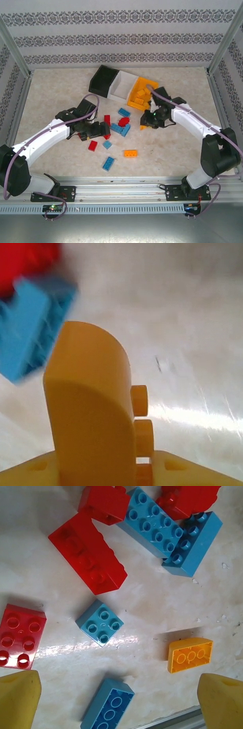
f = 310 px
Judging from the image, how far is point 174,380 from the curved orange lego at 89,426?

Somewhere around 11.3 centimeters.

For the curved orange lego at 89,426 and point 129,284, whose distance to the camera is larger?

point 129,284

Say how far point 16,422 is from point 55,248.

My estimate is 14.0 centimeters.

